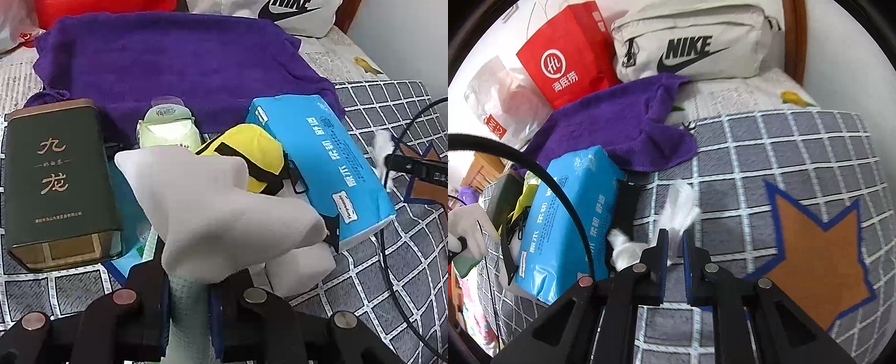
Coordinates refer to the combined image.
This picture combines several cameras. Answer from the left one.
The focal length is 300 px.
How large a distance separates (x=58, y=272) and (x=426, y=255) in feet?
1.182

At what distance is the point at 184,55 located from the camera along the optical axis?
1.219 ft

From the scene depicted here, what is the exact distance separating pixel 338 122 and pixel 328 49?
31.3 centimetres

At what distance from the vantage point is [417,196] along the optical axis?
330 mm

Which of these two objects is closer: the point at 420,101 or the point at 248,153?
the point at 248,153

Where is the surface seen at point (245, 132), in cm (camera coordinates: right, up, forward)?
(1.8, 4.0, 23.6)

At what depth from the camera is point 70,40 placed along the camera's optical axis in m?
0.321

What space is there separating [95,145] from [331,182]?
0.187 meters

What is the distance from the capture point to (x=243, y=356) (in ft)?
0.223

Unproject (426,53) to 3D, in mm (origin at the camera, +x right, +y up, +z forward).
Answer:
(499, 292, 536)

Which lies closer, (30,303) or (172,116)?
(30,303)

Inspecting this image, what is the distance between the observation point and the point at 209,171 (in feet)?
0.305

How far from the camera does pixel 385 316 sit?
235 millimetres

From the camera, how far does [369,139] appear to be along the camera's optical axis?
376mm

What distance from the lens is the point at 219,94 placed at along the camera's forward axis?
34.1cm

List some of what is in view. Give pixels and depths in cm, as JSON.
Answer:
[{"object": "pale sock", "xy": [221, 210], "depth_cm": 8.2}]

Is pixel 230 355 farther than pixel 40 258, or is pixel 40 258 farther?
pixel 40 258

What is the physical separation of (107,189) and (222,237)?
0.128m
